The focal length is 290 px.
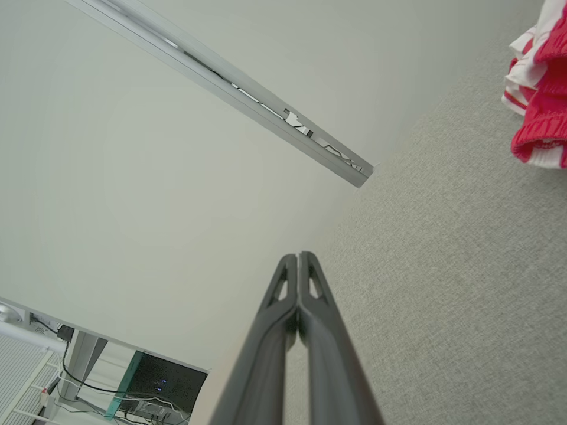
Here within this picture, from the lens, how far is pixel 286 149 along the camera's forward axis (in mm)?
717

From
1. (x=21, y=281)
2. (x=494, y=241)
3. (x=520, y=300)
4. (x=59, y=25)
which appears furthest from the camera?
(x=21, y=281)

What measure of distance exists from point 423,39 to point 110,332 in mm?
1237

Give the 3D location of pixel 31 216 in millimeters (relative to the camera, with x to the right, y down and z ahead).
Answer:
(-681, 11, 790)

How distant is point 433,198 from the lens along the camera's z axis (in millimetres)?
263

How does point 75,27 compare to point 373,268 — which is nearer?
point 373,268

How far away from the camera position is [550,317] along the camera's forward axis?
138 millimetres

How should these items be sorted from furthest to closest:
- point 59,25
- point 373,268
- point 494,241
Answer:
point 59,25 > point 373,268 > point 494,241

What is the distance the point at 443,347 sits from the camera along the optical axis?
18.0cm

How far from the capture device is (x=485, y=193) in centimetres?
21.4

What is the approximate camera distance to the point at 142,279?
34.96 inches

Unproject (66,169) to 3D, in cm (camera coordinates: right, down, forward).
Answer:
(-53.6, -10.7, 73.4)

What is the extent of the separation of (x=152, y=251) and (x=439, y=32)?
0.89 m

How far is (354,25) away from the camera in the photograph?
0.60 meters

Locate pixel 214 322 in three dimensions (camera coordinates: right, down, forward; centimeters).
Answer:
(-23.6, 37.3, 96.3)

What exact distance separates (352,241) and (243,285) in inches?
24.17

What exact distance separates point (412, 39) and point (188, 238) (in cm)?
72.2

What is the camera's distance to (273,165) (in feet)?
2.41

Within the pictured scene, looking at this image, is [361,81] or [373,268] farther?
[361,81]

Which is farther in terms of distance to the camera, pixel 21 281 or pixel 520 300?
pixel 21 281

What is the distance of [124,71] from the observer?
2.097 ft

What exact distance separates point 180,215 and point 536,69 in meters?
0.77

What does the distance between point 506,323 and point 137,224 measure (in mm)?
841
